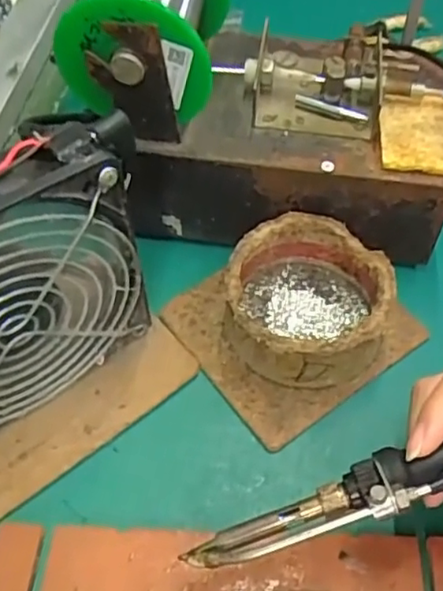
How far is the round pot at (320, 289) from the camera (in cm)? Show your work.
Endpoints: (307, 213), (307, 388)
Physical size ≈ 8.9 cm
Size in pixels = 388 − 213 = 175 px
Focal length ≈ 630 px
Distance = focal length × physical size ÷ size in pixels = 630 × 8.9 ÷ 175 = 32.0 cm
